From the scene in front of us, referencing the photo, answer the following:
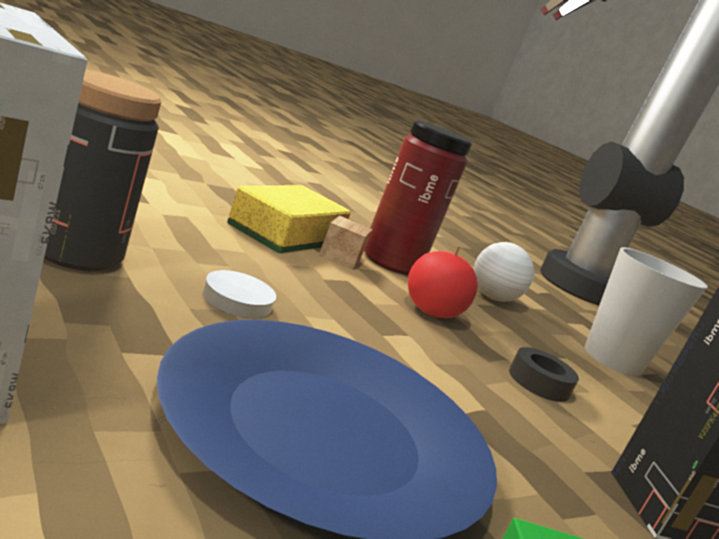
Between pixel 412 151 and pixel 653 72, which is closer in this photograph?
pixel 412 151

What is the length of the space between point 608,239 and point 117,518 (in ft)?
2.481

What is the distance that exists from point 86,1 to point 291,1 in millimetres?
1691

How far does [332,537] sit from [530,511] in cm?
13.8

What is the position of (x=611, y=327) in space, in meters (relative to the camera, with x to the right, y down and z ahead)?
(0.251, 0.058, 0.670)

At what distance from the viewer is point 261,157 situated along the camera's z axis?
996 mm

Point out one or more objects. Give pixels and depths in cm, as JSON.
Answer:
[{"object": "jar", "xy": [103, 172], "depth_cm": 43.9}, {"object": "sponge", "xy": [284, 216], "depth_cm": 63.2}]

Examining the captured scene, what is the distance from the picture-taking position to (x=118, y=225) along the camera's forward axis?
1.522 feet

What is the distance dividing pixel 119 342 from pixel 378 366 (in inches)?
6.68

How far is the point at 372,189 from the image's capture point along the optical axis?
1064 millimetres

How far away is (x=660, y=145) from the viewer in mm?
841

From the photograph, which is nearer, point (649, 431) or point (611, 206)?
point (649, 431)

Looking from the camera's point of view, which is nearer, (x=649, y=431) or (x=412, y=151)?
(x=649, y=431)

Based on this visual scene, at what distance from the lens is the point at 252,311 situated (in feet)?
1.609

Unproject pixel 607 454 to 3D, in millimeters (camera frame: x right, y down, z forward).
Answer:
(182, 136, 496)

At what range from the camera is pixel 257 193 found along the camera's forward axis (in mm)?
655

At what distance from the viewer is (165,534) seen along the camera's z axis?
28.0 centimetres

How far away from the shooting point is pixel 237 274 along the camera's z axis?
20.81 inches
